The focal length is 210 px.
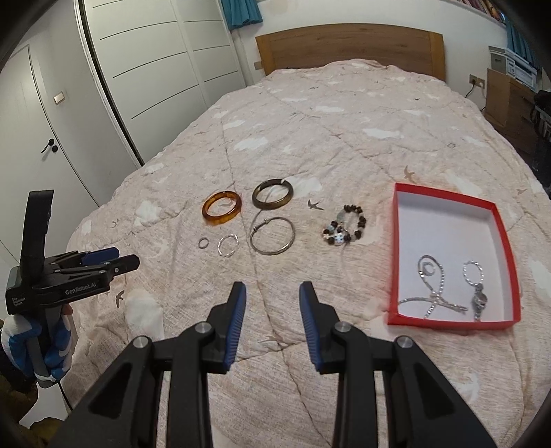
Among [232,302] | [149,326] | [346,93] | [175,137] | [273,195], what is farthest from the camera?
[175,137]

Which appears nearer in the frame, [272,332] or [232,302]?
[232,302]

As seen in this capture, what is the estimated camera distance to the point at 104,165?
964 millimetres

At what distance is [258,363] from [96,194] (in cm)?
165.6

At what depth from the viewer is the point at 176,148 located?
71.5cm

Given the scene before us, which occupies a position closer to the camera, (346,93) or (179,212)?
(179,212)

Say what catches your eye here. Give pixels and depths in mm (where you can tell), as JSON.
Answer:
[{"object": "wire bangle", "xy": [272, 235]}, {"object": "dark bangle", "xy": [272, 194]}, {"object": "amber bangle", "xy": [222, 208]}, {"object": "bed", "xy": [344, 145], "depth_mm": 456}, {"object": "bead bracelet", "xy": [345, 230]}, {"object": "shallow red cardboard box", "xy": [447, 196], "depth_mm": 246}]

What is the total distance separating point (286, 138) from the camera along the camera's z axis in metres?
0.53

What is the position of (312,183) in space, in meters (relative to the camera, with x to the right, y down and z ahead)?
(0.072, -0.088, 0.371)

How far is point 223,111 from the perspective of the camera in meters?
0.92

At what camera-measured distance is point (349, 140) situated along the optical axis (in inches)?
18.45

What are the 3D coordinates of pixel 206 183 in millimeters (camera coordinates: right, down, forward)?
(-148, -110, 451)

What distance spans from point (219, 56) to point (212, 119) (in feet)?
3.45

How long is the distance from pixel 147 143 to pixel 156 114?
20.1cm

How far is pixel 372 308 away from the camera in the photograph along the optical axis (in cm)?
20.8

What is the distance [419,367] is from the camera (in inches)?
2.01

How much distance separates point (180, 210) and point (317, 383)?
1.279ft

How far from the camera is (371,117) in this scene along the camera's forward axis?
0.56 metres
